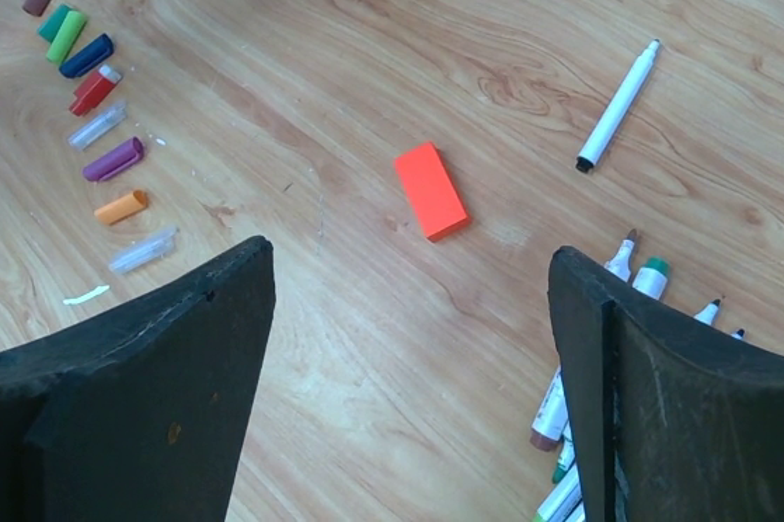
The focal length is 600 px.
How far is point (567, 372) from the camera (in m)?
0.13
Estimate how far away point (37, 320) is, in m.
0.38
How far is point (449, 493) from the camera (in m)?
0.28
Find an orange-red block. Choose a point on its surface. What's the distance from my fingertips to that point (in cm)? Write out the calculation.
Where the fingertips would meet: pixel (410, 254), depth ≈ 14.9 cm
Orange-red block: pixel (431, 190), depth ≈ 32.2 cm
Forward = object depth - fingertip depth = 32.2 - 14.9 = 17.3 cm
Right of the fingertips ≈ 0.4 cm
Down from the fingertips ≈ -1.4 cm
Straight-line distance = √(forward² + right² + down²) = √(17.3² + 0.4² + (-1.4)²) = 17.4 cm
